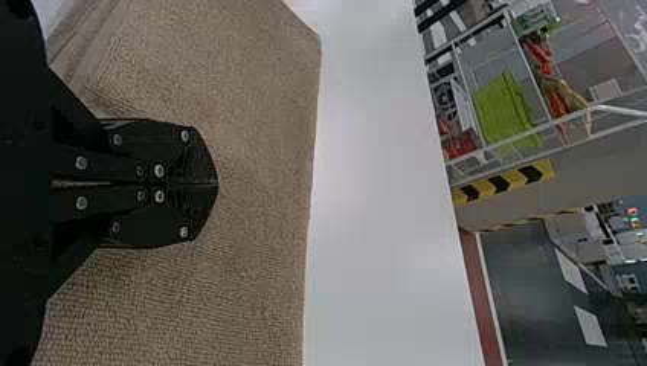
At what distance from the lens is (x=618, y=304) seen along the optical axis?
869.8cm

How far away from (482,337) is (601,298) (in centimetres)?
711.1

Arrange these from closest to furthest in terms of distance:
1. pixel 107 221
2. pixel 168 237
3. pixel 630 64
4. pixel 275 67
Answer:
1. pixel 107 221
2. pixel 168 237
3. pixel 275 67
4. pixel 630 64

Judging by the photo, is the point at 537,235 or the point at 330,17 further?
the point at 537,235

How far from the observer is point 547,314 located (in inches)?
156.14

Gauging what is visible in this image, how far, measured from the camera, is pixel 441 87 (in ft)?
7.517

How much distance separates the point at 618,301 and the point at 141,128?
12219 millimetres

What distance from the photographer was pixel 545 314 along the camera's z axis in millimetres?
3934

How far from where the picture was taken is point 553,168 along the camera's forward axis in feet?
6.506

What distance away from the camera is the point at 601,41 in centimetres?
196.4

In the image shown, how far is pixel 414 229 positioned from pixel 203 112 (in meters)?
0.290

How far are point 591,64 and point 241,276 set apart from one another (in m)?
2.516

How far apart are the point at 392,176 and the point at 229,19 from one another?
10.01 inches

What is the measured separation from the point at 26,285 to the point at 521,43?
197.3 centimetres

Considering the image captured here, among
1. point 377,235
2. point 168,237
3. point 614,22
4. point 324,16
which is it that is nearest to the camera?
point 168,237

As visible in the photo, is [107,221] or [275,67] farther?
[275,67]

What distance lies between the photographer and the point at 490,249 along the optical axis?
3.290m

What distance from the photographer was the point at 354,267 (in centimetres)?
30.4

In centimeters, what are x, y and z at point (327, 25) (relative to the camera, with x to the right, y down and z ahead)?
(-0.2, -20.1, 42.4)

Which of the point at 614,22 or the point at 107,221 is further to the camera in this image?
the point at 614,22

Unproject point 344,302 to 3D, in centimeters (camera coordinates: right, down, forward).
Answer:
(1.3, 10.2, 27.9)

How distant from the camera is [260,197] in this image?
0.756 ft

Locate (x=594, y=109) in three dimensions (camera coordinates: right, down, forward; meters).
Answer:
(1.027, -0.281, 1.268)
